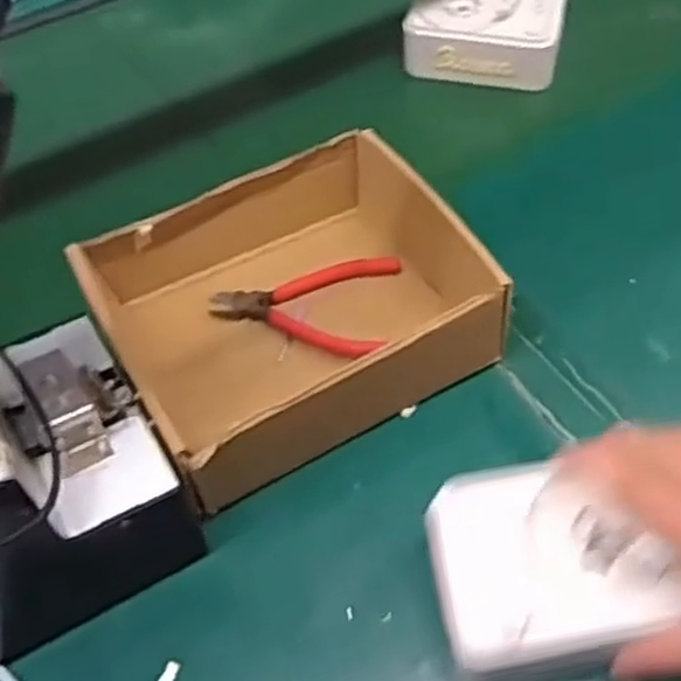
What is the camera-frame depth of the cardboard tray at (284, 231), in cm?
52.7
